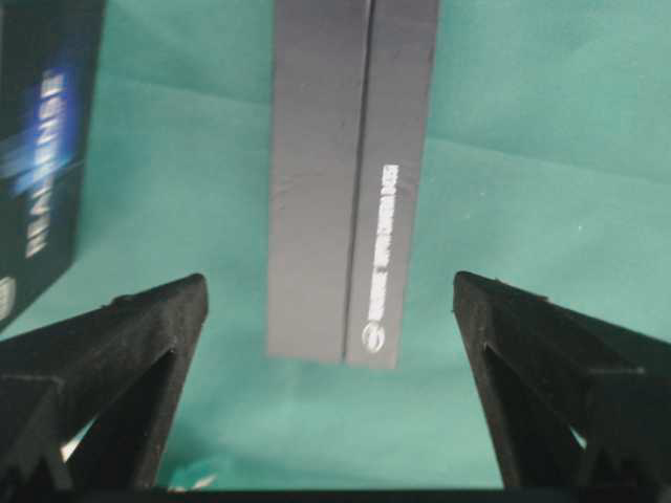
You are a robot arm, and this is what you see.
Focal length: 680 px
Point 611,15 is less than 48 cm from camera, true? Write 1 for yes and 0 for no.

1

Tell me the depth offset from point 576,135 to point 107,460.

-19.1 cm

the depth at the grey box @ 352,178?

23.3 cm

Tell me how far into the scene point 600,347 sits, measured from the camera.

10.3 cm

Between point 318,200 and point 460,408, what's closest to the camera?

Point 318,200

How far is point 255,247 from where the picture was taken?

34.8 cm

